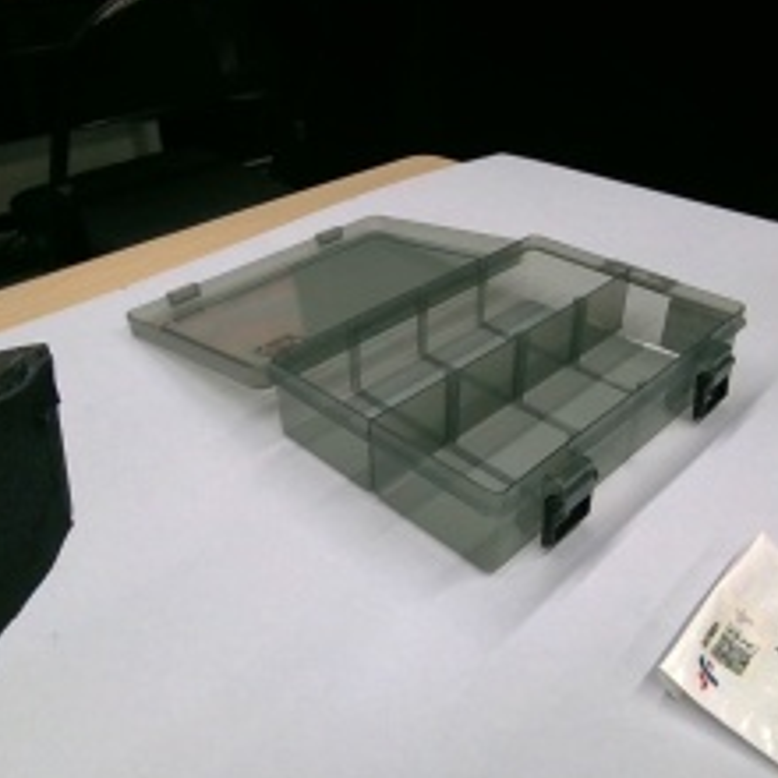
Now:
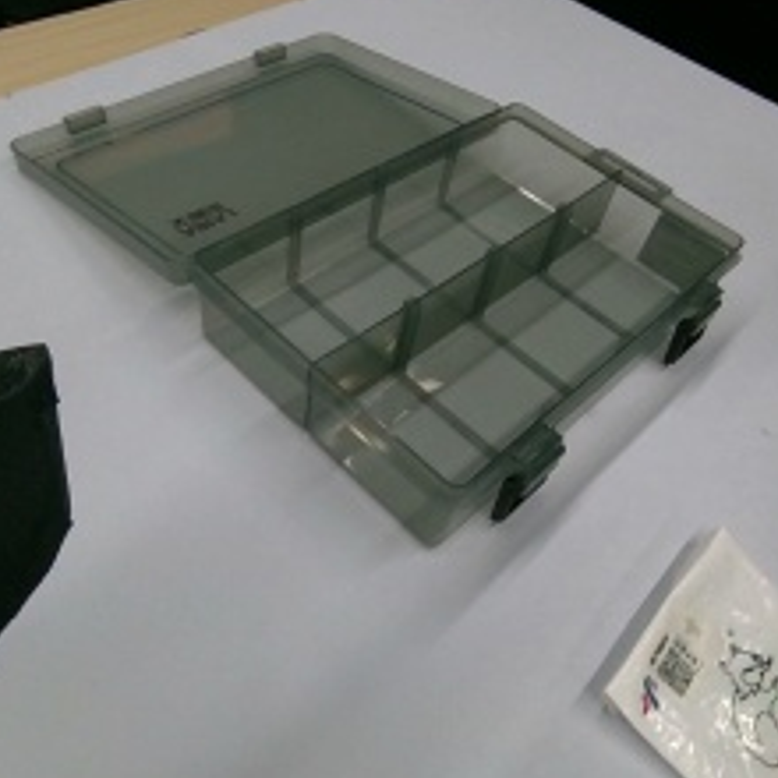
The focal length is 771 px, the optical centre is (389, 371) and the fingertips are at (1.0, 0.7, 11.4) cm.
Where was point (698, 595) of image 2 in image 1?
[745, 590]
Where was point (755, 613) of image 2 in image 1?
out of view
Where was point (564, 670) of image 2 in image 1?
[624, 662]
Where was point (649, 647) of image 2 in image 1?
[700, 631]
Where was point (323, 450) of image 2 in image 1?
[389, 507]
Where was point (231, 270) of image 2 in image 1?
[305, 376]
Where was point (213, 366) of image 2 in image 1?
[293, 454]
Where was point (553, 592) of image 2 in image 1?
[607, 601]
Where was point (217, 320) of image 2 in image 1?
[296, 417]
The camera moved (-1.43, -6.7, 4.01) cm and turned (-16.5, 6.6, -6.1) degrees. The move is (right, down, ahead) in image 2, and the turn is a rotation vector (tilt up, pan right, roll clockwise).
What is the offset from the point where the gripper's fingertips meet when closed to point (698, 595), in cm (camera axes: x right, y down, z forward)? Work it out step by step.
Match in image 1: (745, 590)
Lens distortion: small
With the camera's turn undone = (745, 590) rotated by (16.5, -6.6, 6.1) degrees = (618, 387)
Disparity in y = 387 - 595 = -208 px
Pixels from centre = 387 - 371 = 16 px
Depth = (focal length * move down - pixels from centre * move ahead) / disparity = (771 * (-6.7) - 16 * 4.01) / (-208) = (-5165.7 - 64.16) / (-208) = -5229.86 / (-208) = 25.1 cm
Right of the camera = (x - centre x) * depth / focal length = (698 - 389) * 25.1 / 771 = 10.1 cm
Down from the camera = (y - centre y) * depth / focal length = (595 - 371) * 25.1 / 771 = 7.3 cm
From the fingertips = (right, down, depth) - fingertips = (10.1, 7.3, 25.1) - (1.0, 0.7, 11.4) = (9.1, 6.6, 13.7) cm
Between the fingers? no
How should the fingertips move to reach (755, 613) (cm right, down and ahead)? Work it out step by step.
Match in image 1: out of view, so can't triangulate
Depth ≈ 25.5 cm
Right of the camera = (x - centre x) * depth / focal length = (755 - 389) * 25.5 / 771 = 12.1 cm
Down from the camera = (y - centre y) * depth / focal length = (613 - 371) * 25.5 / 771 = 8.0 cm
From the fingertips = (right, down, depth) - fingertips = (12.1, 8.0, 25.5) - (1.0, 0.7, 11.4) = (11.1, 7.3, 14.1) cm
Between the fingers? no
